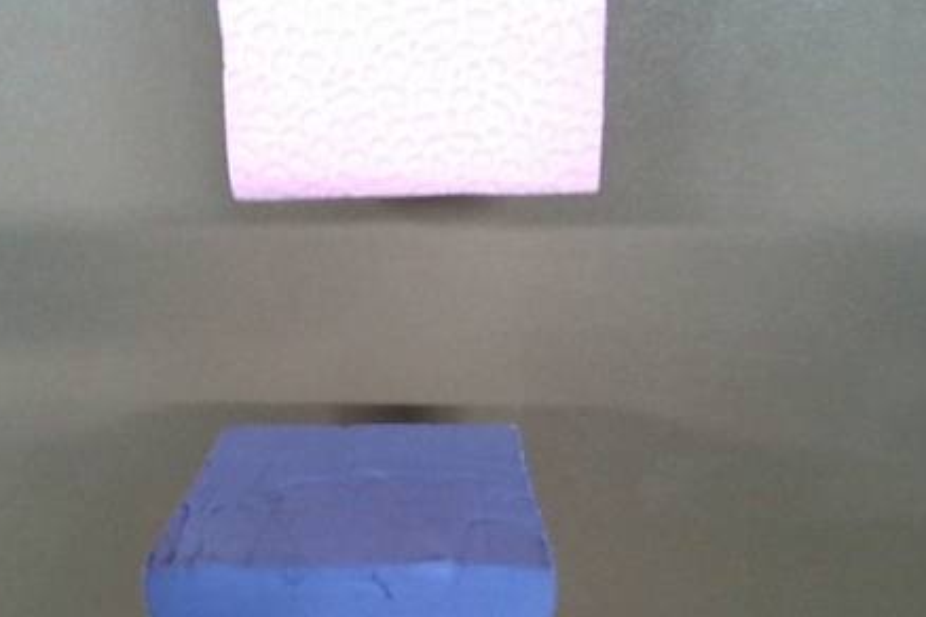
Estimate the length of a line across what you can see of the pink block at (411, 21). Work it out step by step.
Actual size: about 5.9 cm
Edge pixels: (218, 21), (605, 21)
Apparent size = 605 - 218 = 387 px
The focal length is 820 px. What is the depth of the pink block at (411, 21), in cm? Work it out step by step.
Distance from the camera = focal length * actual size / apparent size = 820 * 5.9 / 387 = 12.5 cm
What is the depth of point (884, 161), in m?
0.184
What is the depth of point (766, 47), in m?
0.178
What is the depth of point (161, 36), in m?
0.183
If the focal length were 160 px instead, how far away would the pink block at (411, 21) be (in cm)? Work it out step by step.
Distance from the camera = focal length * actual size / apparent size = 160 * 5.9 / 387 = 2.4 cm
